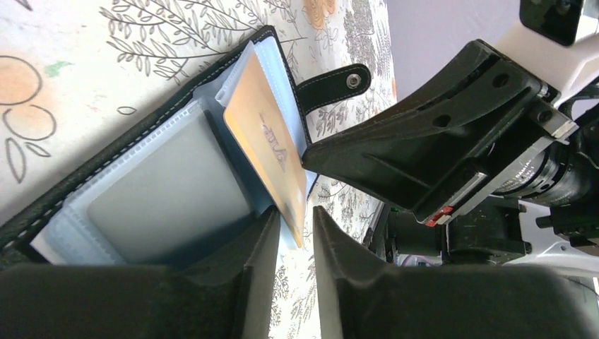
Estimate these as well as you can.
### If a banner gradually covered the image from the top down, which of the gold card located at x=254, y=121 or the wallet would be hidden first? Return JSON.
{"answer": "the gold card"}

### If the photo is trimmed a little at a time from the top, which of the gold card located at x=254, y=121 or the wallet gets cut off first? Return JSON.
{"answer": "the gold card"}

